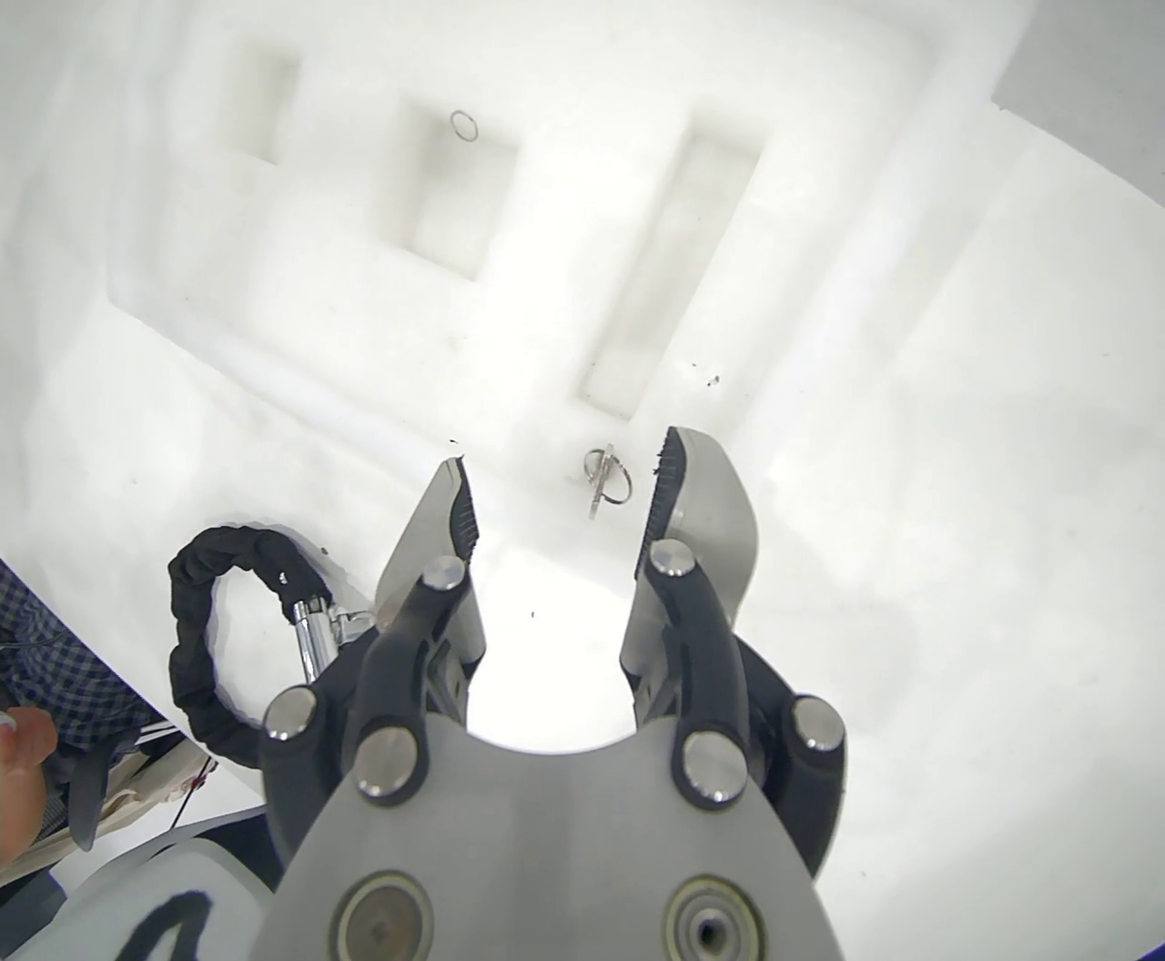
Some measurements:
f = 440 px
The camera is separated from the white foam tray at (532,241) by 0.140 m.
